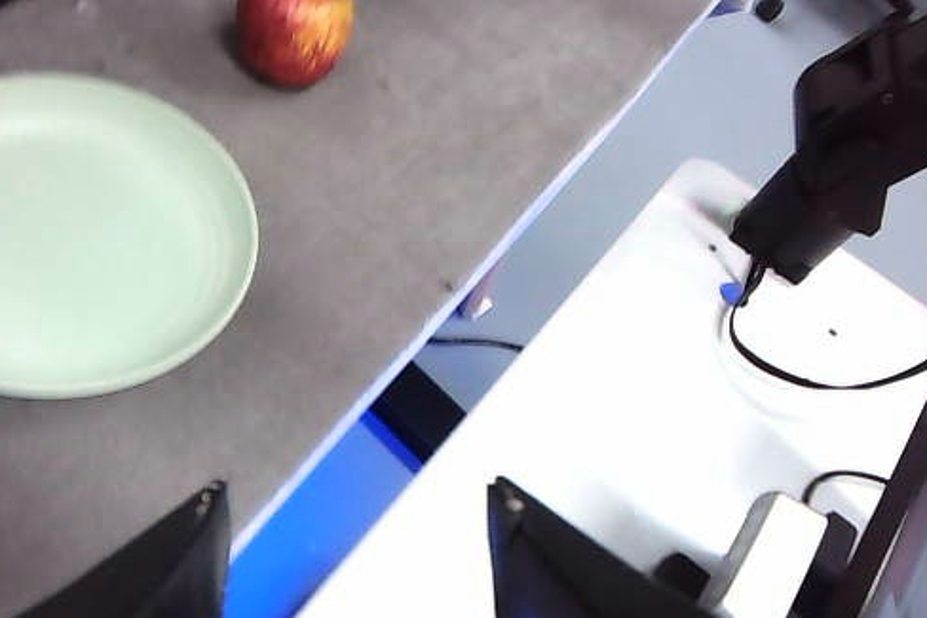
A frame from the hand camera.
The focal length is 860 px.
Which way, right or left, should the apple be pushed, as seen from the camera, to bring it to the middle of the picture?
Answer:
right
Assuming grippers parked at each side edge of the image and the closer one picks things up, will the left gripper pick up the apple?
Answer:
yes
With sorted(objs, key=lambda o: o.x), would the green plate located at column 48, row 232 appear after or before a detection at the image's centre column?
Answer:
before
